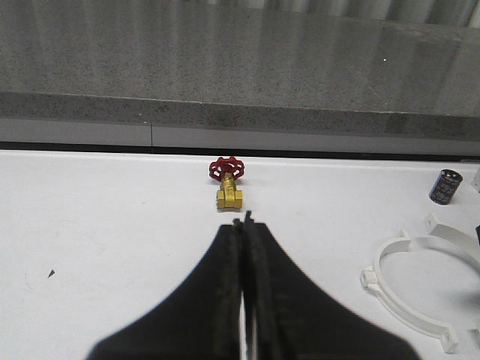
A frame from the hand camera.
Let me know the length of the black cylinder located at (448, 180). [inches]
Estimated 2.1 in.

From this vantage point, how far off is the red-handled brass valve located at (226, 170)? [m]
I'd say 0.530 m.

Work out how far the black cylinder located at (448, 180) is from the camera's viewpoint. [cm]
That's 52.9 cm.

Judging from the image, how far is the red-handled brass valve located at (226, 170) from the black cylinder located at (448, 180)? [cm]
Best guess: 31.8 cm.

